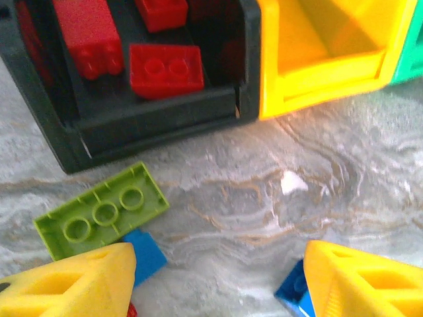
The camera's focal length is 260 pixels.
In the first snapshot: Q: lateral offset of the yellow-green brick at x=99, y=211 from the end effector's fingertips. 0.066 m to the left
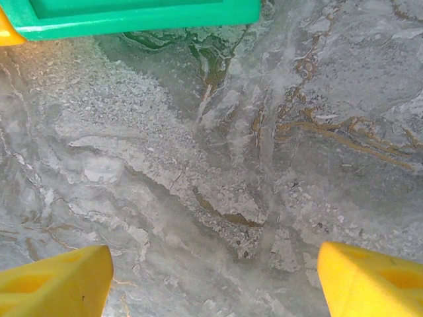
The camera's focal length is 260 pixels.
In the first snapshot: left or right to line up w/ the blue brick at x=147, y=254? left
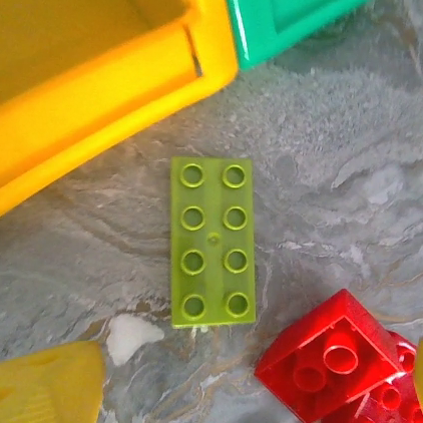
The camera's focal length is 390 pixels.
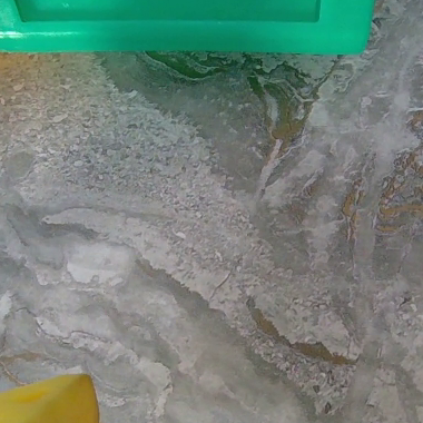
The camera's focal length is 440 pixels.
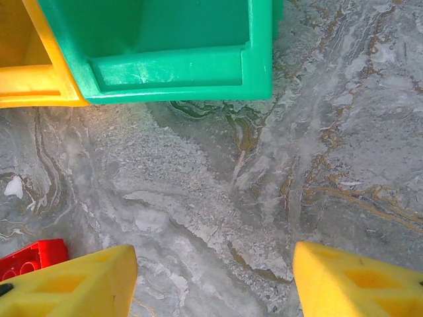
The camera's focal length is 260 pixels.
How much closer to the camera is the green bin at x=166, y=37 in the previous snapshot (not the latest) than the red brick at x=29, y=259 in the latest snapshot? 0.037 m
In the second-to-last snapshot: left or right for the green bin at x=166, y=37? left
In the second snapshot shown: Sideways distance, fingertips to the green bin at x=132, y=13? 0.038 m to the left
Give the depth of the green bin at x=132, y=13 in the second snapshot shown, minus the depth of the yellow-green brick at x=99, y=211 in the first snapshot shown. -0.025 m
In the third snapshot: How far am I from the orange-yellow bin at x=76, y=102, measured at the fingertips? 0.093 m
